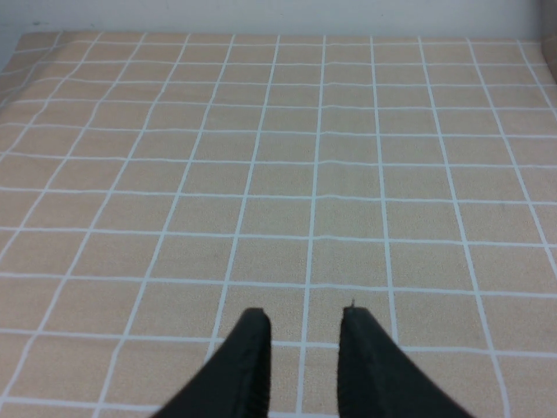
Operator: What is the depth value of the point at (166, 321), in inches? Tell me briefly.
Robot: The distance from the camera to the point at (166, 321) is 11.4 in.
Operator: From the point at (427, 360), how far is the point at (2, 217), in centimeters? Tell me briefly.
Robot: The straight-line distance between the point at (427, 360) and the point at (2, 217) is 28.5 cm.
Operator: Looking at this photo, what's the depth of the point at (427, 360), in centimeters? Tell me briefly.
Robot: The point at (427, 360) lies at roughly 26.2 cm from the camera.
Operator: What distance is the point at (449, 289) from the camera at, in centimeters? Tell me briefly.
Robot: The distance between the lens and the point at (449, 289) is 29.5 cm.
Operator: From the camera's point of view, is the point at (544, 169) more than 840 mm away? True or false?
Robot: False
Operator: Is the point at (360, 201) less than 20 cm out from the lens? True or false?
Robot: False
